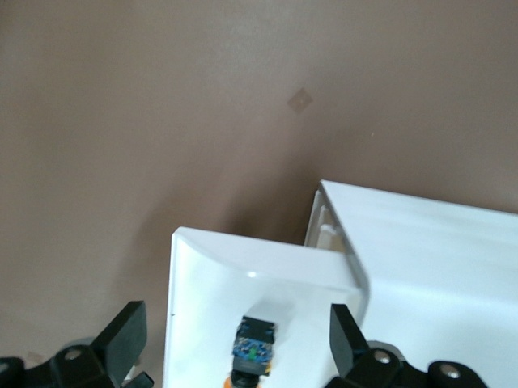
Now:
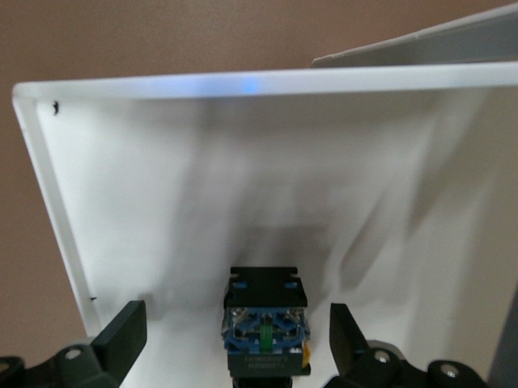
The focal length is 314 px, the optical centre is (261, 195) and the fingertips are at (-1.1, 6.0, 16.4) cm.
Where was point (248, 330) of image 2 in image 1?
[245, 348]
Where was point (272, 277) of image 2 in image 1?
[261, 326]
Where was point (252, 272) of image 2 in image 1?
[252, 321]
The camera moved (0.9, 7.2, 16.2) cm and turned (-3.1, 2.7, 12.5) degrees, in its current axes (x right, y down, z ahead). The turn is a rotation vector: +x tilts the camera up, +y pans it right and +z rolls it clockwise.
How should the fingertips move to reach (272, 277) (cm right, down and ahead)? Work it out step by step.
Same point in image 1: (261, 326)
Lens distortion: small, but the parallax is too slight for a reliable depth
Depth ≈ 14.4 cm
Right of the camera = (x - centre x) * depth / focal length = (272 - 261) * 14.4 / 314 = 0.5 cm
Down from the camera = (y - centre y) * depth / focal length = (277 - 195) * 14.4 / 314 = 3.8 cm
From the fingertips = (right, down, depth) - fingertips = (0.5, 3.8, 14.4) - (-1.1, 6.0, 16.4) = (1.6, -2.2, -2.0) cm
Between the fingers? no
